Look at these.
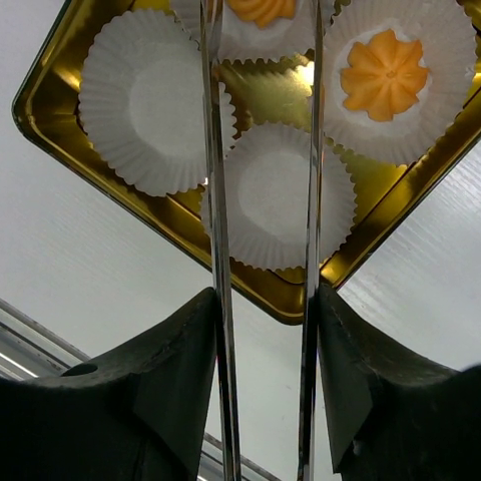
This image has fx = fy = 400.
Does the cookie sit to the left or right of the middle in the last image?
right
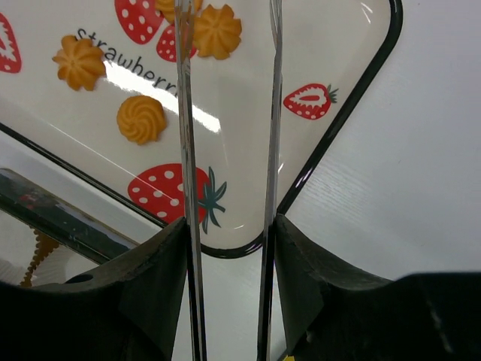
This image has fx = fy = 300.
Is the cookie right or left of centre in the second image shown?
left
